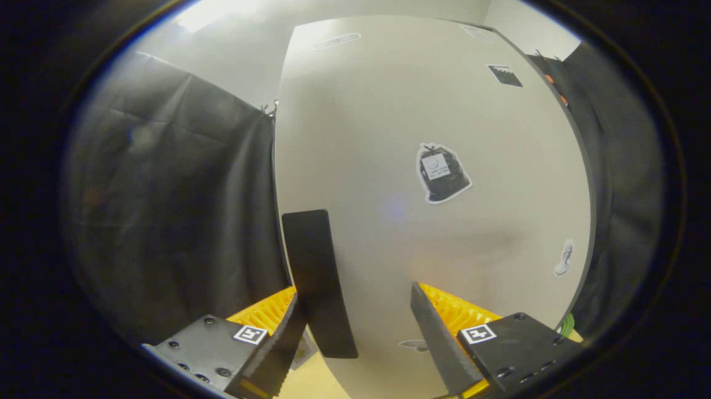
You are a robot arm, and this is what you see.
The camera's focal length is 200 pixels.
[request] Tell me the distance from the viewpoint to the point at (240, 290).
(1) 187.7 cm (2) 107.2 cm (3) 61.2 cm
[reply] (3) 61.2 cm
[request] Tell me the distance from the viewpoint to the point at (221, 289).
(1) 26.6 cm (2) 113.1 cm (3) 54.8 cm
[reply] (3) 54.8 cm
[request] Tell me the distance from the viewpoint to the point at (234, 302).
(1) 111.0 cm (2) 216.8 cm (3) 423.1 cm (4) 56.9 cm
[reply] (4) 56.9 cm
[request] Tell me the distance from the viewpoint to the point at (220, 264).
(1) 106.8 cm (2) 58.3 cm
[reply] (2) 58.3 cm
